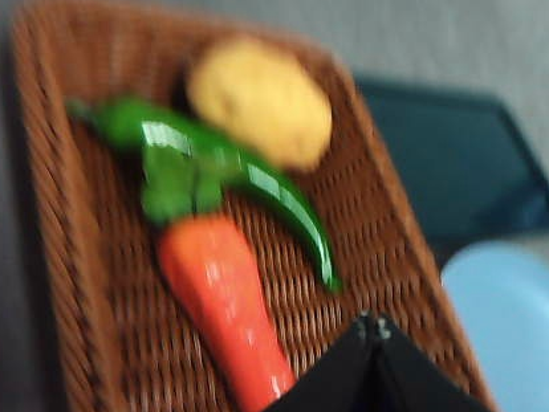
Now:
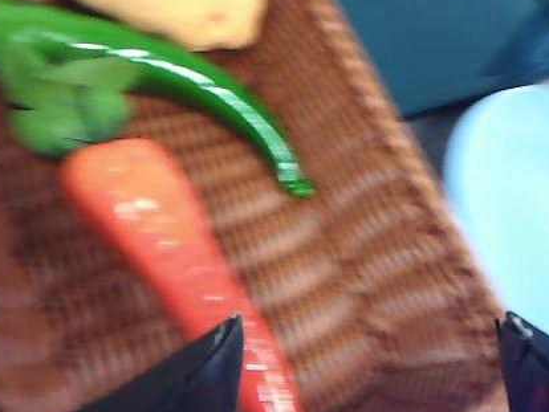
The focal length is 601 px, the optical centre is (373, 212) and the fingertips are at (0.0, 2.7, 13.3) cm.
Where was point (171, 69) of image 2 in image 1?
[258, 173]
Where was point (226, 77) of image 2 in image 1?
[295, 189]
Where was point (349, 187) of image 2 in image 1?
[377, 287]
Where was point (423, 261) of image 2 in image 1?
[434, 353]
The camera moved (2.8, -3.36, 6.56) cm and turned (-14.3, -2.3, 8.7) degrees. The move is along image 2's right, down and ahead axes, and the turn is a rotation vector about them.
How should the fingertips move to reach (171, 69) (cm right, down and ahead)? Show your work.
Match in image 1: (258, 173)
Lens distortion: small
With the camera's turn undone = (258, 173) rotated by (14.3, 2.3, -8.7) degrees = (262, 35)
Shift in x = 262 - 171 = 91 px
Pixels from centre = 262 - 373 = -111 px
Depth = (focal length · move right - pixels from centre · move ahead) / shift = (601 · 2.8 - (-111) · 6.56) / 91 = (1682.8 - (-728.16)) / 91 = 2410.96 / 91 = 26.5 cm
Right of the camera = (x - centre x) · depth / focal length = (171 - 373) · 26.5 / 601 = -8.9 cm
Down from the camera = (y - centre y) · depth / focal length = (69 - 212) · 26.5 / 601 = -6.3 cm
Offset = (right, down, depth) - fingertips = (-8.9, -6.3, 26.5) - (0.0, 2.7, 13.3) = (-8.9, -9.0, 13.2) cm
Between the fingers? no
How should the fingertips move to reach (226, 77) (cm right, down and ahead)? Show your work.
Match in image 1: (295, 189)
Lens distortion: small
With the camera's turn undone = (295, 189) rotated by (14.3, 2.3, -8.7) degrees = (303, 46)
Shift in x = 303 - 226 = 77 px
Pixels from centre = 303 - 373 = -70 px
Depth = (focal length · move right - pixels from centre · move ahead) / shift = (601 · 2.8 - (-70) · 6.56) / 77 = (1682.8 - (-459.2)) / 77 = 2142 / 77 = 27.8 cm
Right of the camera = (x - centre x) · depth / focal length = (226 - 373) · 27.8 / 601 = -6.8 cm
Down from the camera = (y - centre y) · depth / focal length = (77 - 212) · 27.8 / 601 = -6.2 cm
Offset = (right, down, depth) - fingertips = (-6.8, -6.2, 27.8) - (0.0, 2.7, 13.3) = (-6.8, -8.9, 14.5) cm
Between the fingers? no
